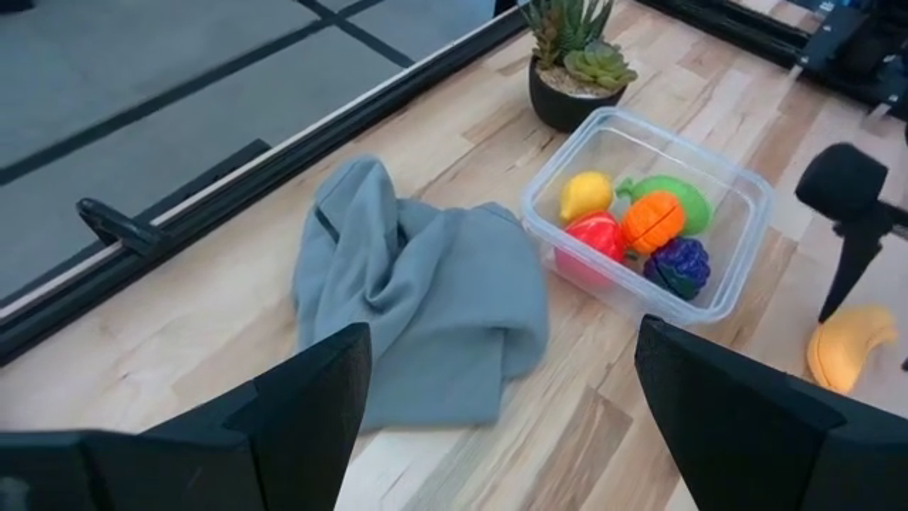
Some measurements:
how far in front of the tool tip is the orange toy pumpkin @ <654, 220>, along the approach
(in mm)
About 256 mm.

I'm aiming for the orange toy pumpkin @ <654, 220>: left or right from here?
Right.

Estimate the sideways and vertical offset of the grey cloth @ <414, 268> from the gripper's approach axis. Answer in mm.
Left: 40 mm / down: 54 mm.

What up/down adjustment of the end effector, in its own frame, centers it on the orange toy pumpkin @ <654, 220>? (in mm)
Down: 39 mm.

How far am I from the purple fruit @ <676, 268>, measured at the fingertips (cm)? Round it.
About 29 cm.

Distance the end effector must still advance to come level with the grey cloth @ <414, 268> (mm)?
About 187 mm.

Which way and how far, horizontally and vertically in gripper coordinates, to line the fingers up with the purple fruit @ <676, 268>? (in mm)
Right: 157 mm / down: 72 mm.

